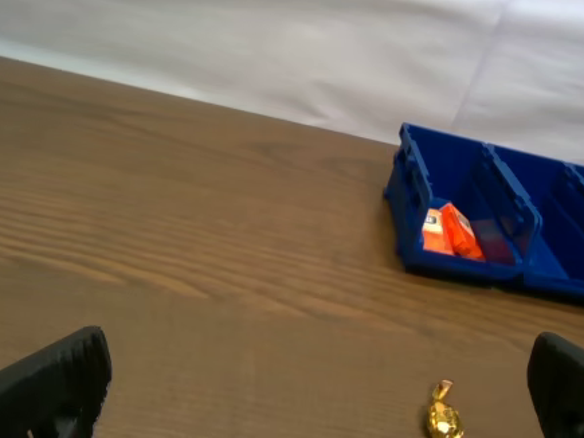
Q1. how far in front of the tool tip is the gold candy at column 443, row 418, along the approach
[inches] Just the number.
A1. 4.4

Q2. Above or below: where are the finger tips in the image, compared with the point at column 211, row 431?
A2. above

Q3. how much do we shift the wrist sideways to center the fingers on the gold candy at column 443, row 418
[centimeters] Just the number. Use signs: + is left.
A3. -7.5

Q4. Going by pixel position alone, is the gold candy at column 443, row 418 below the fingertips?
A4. yes

